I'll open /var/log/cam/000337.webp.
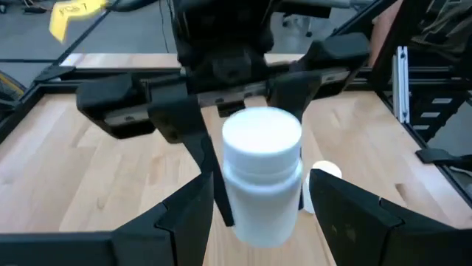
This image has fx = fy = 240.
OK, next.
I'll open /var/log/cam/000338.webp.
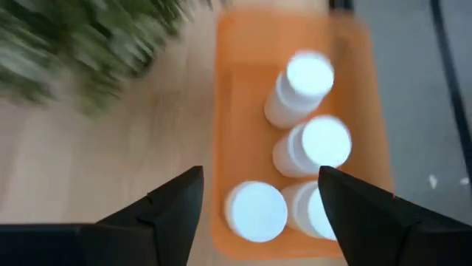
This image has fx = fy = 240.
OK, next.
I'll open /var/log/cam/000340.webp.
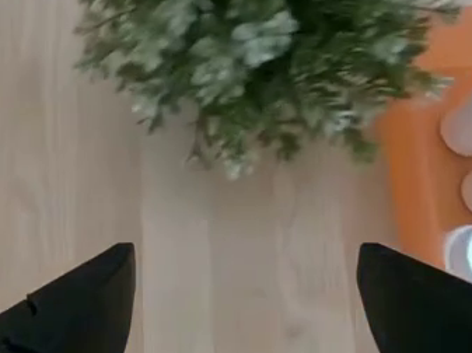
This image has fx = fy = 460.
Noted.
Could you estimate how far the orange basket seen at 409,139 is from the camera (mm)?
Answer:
304
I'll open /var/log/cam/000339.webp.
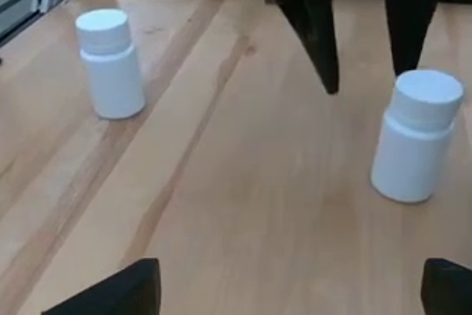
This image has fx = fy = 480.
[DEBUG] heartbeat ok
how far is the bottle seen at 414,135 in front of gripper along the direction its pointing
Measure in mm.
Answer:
157
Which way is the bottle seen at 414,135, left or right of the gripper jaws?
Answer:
right
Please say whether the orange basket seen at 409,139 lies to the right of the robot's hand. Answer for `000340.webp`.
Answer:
Yes.
